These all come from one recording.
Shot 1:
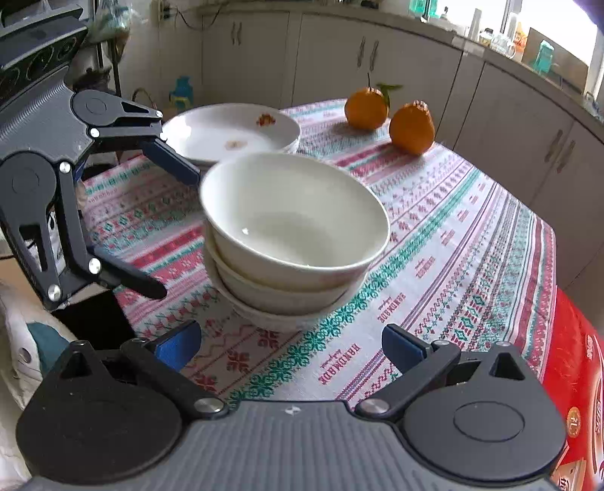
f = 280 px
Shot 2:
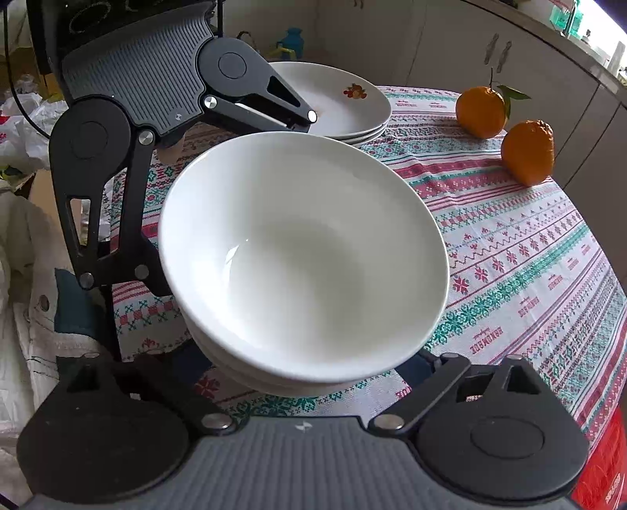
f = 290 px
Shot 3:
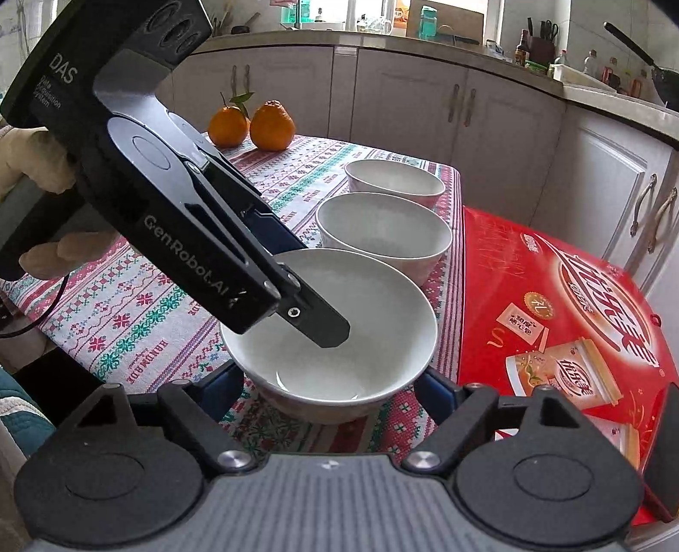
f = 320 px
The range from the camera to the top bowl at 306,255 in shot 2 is 138 millimetres.
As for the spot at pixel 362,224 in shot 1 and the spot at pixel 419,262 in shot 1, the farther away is the spot at pixel 419,262 in shot 1.
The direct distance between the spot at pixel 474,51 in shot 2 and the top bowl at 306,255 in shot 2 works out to 1158 millimetres.
